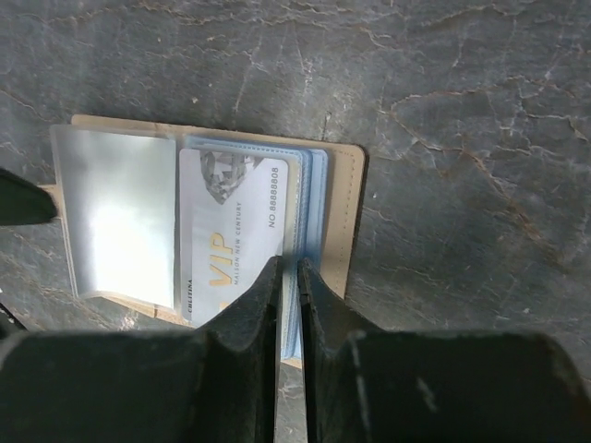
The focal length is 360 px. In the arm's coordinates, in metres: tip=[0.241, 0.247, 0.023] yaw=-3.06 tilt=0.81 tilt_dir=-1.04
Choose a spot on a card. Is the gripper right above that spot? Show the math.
Card: pixel (233, 194)
Going straight down, the gripper lands at: (301, 257)
Error right in the picture ≈ -0.027 m
Error up in the picture ≈ 0.028 m
Picture right, in the arm's axes = (cos(yaw), sin(yaw)) = (cos(-3.06), sin(-3.06)) = (-0.997, -0.082)
Picture up, in the arm's axes = (-sin(yaw), cos(yaw)) = (0.082, -0.997)
Move = error right × picture right + error up × picture up = -0.027 × (-0.997, -0.082) + 0.028 × (0.082, -0.997) = (0.029, -0.026) m
New position = tip + move = (0.241, 0.247) + (0.029, -0.026) = (0.270, 0.221) m
Distance to move = √(0.029² + (-0.026)²) = 0.039 m
Lined up (within 0.02 m)? 0.039 ≥ 0.02, so no
